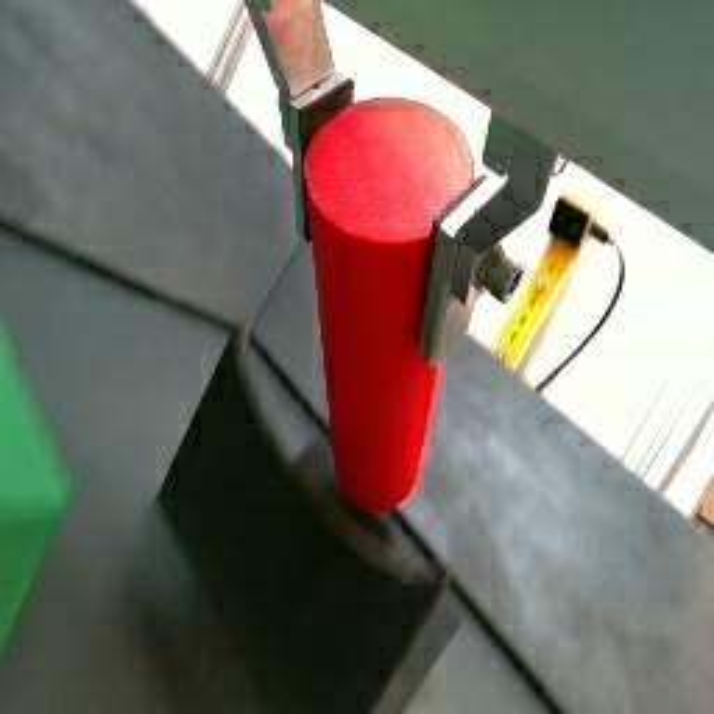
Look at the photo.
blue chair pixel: not visible
pixel of the dark fixture: x=280, y=531
the spot at x=285, y=528 z distance from camera (cm): 16.7
